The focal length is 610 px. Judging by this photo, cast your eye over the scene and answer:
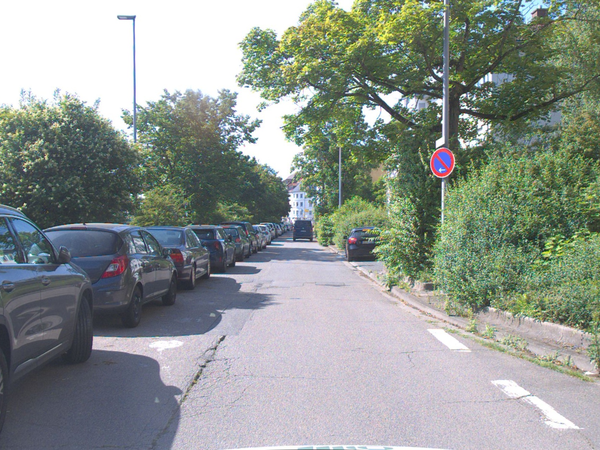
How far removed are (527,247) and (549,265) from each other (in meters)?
0.56

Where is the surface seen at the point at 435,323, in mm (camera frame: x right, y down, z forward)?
(2142, 1485, 9534)

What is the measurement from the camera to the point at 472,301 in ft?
32.4

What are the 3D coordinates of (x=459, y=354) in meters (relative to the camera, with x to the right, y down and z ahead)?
(1.91, 1.48, 7.25)

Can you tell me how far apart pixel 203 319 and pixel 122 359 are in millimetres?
3012

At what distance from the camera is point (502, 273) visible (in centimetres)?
920

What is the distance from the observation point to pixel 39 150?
11.7 m

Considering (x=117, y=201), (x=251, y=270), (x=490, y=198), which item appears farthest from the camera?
(x=251, y=270)

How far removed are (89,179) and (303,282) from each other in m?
6.25

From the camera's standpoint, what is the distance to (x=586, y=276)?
7970mm

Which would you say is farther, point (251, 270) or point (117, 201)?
point (251, 270)

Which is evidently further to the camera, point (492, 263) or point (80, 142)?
point (80, 142)

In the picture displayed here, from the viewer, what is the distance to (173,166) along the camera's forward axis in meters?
36.7

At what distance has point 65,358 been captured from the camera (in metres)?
6.40

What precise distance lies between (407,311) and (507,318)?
7.40 ft

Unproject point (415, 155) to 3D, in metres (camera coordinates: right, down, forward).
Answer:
(2.58, -1.48, 13.45)

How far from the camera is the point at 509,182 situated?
1062 cm

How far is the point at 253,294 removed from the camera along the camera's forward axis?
13.6m

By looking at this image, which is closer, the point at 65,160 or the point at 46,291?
the point at 46,291

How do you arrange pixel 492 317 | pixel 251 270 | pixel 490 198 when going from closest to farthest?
pixel 492 317 → pixel 490 198 → pixel 251 270

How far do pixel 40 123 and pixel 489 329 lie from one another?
9.20 meters

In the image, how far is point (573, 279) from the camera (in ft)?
26.5

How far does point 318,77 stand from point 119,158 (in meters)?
4.98
